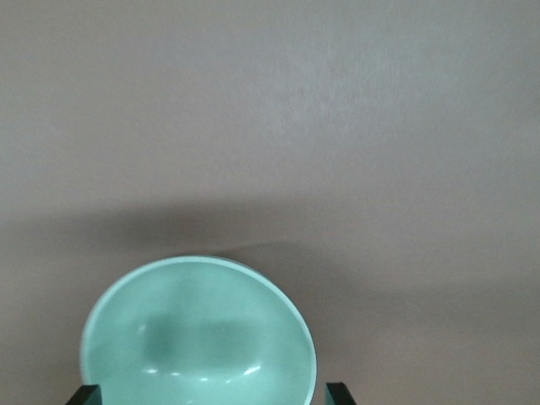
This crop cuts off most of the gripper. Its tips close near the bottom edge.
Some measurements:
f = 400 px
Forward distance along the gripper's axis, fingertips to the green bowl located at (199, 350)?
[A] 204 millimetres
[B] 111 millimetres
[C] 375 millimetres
[B]
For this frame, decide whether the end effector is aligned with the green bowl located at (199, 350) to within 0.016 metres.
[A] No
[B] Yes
[A]
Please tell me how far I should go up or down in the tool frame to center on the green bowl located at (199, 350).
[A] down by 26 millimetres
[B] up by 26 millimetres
[A]
